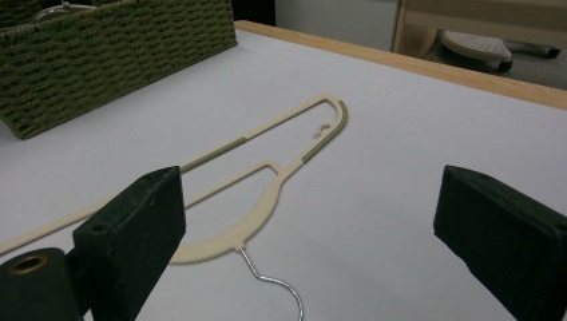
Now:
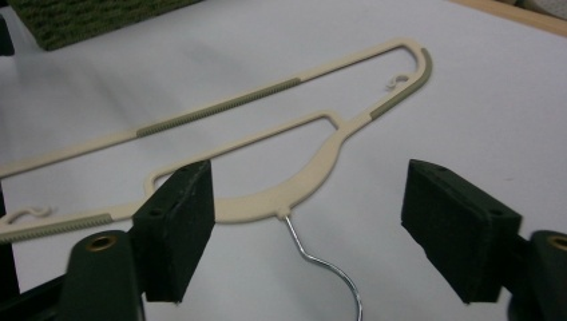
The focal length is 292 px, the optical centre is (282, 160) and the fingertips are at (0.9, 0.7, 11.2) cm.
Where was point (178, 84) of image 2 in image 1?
[142, 156]
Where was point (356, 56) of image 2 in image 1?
[289, 113]
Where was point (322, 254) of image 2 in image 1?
[271, 273]
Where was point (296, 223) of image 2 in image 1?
[250, 254]
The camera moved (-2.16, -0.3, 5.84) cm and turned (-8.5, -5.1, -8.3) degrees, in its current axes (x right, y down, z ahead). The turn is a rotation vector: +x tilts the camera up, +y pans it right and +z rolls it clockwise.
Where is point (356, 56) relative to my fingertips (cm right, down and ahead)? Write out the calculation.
In image 1: (289, 113)
Lens distortion: small
Corrected for the turn = (289, 113) rotated by (8.5, 5.1, 8.3) degrees = (326, 70)
Parallax in x = 326 - 356 = -30 px
Pixels from centre = 326 - 282 = 44 px
Depth = (focal length * move right - pixels from centre * move ahead) / parallax = (292 * (-2.16) - 44 * 5.84) / (-30) = (-630.72 - 256.96) / (-30) = -887.68 / (-30) = 29.6 cm
Right of the camera = (x - centre x) * depth / focal length = (356 - 282) * 29.6 / 292 = 7.5 cm
Down from the camera = (y - centre y) * depth / focal length = (56 - 160) * 29.6 / 292 = -10.5 cm
Offset = (right, down, depth) - fingertips = (7.5, -10.5, 29.6) - (0.9, 0.7, 11.2) = (6.6, -11.2, 18.4) cm
Between the fingers? no
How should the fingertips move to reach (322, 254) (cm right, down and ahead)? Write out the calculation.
In image 1: (271, 273)
Lens distortion: small
Corrected for the turn = (271, 273) rotated by (8.5, 5.1, 8.3) degrees = (284, 225)
Parallax in x = 284 - 322 = -38 px
Pixels from centre = 284 - 282 = 2 px
Depth = (focal length * move right - pixels from centre * move ahead) / parallax = (292 * (-2.16) - 2 * 5.84) / (-38) = (-630.72 - 11.68) / (-38) = -642.4 / (-38) = 16.9 cm
Right of the camera = (x - centre x) * depth / focal length = (322 - 282) * 16.9 / 292 = 2.3 cm
Down from the camera = (y - centre y) * depth / focal length = (254 - 160) * 16.9 / 292 = 5.4 cm
Offset = (right, down, depth) - fingertips = (2.3, 5.4, 16.9) - (0.9, 0.7, 11.2) = (1.4, 4.7, 5.7) cm
Between the fingers? no
